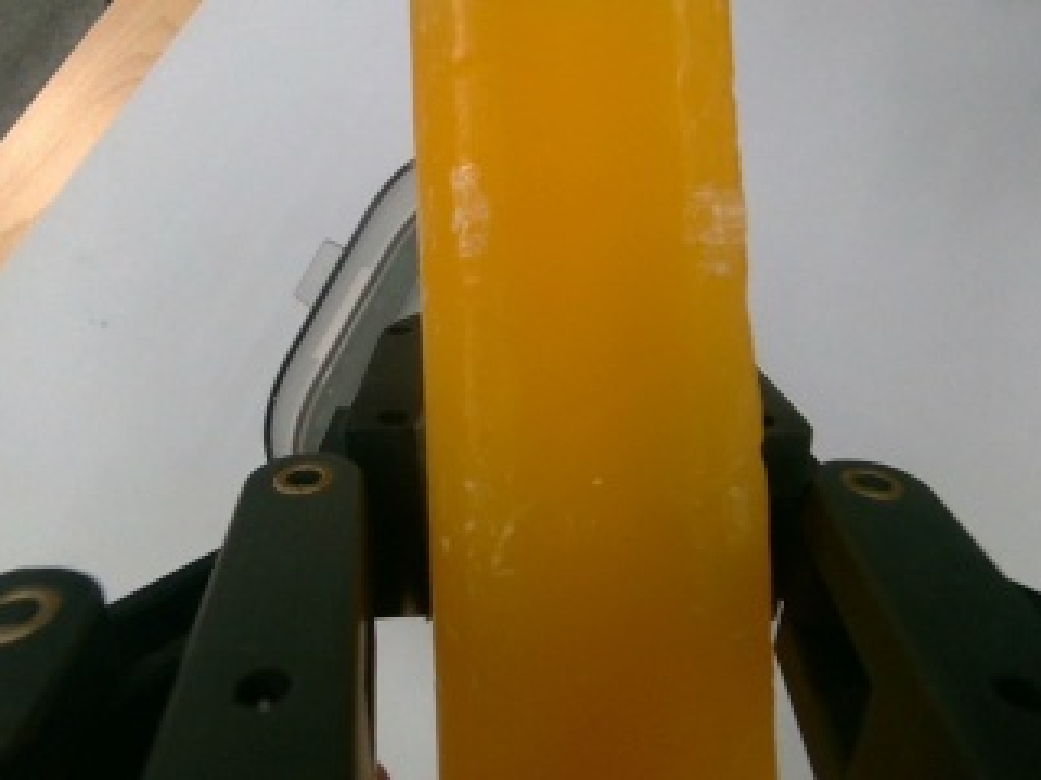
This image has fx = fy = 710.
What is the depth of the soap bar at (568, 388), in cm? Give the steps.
Real size: about 3.5 cm
Edges: (428, 394), (753, 382)
Apparent size = sqrt((753 - 428)^2 + (394 - 382)^2) = 325 px
Depth = focal length * real size / apparent size = 710 * 3.5 / 325 = 7.6 cm
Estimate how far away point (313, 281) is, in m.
0.199
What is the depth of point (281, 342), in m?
0.267
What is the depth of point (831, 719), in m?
0.070
